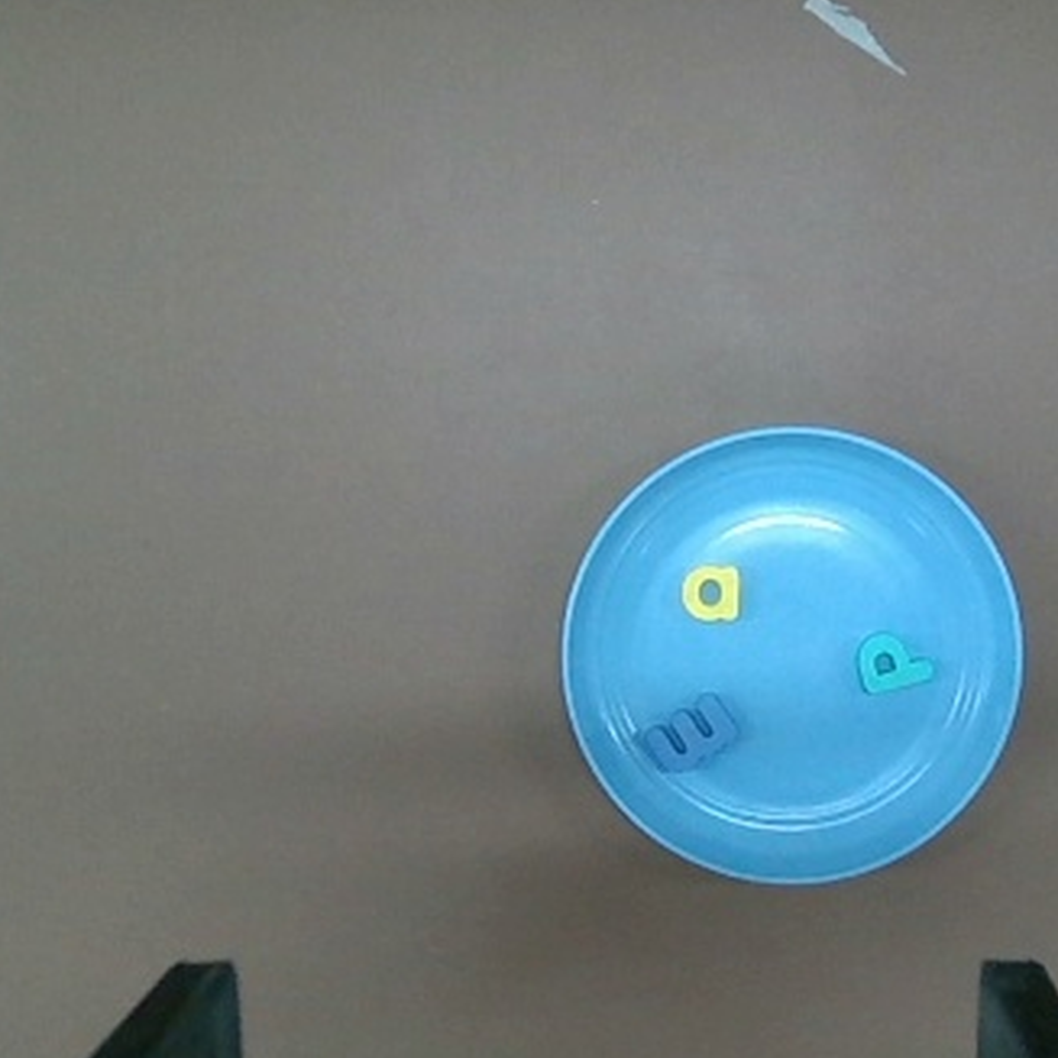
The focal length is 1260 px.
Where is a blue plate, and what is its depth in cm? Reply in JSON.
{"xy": [794, 648], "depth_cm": 55.6}
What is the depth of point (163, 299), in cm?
55.2
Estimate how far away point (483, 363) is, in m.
0.56
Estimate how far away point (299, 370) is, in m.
0.55
